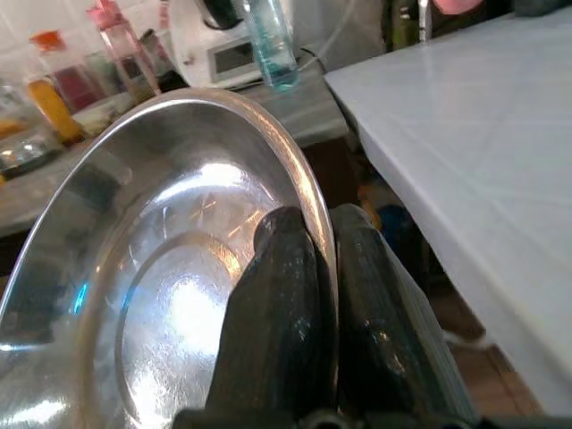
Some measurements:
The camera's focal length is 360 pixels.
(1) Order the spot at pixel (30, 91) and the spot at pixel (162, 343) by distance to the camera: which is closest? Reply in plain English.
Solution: The spot at pixel (162, 343) sits closer.
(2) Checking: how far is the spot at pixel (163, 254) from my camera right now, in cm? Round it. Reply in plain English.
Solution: Looks like 16 centimeters.
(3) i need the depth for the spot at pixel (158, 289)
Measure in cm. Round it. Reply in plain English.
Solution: Maybe 16 centimeters.
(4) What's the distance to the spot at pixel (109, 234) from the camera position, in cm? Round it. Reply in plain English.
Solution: Estimated at 17 centimeters.
